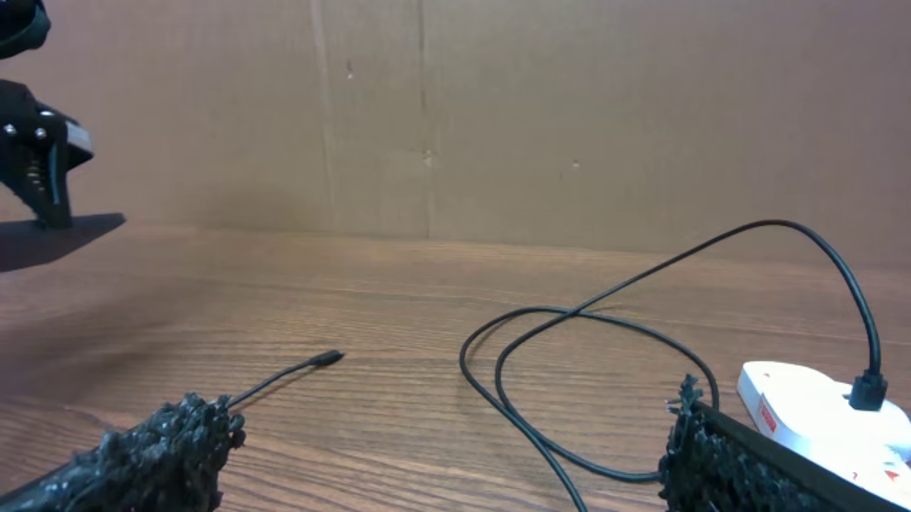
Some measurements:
The gap from the gripper tips to the connector at (869, 391) is around twenty-nine centimetres.
